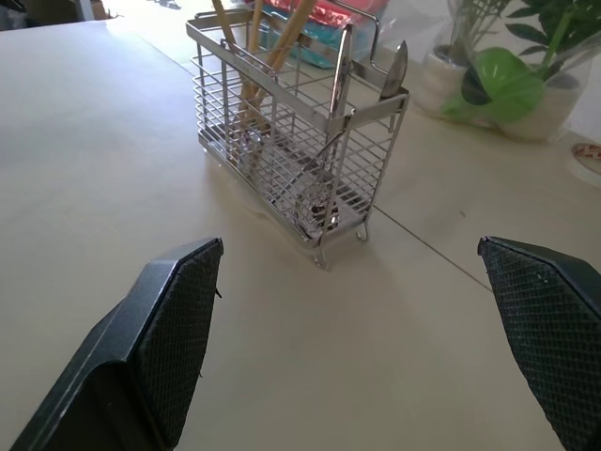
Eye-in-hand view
**What's the distance from my viewpoint to the point at <203, 271>?
[A] 8.7cm
[B] 16.0cm**
A

**The point at <536, 372> further away than the point at <259, 145>?
[A] No
[B] Yes**
A

**dist the point at <243, 235> to the point at <472, 97>?
[A] 17.2cm
[B] 37.1cm**
B

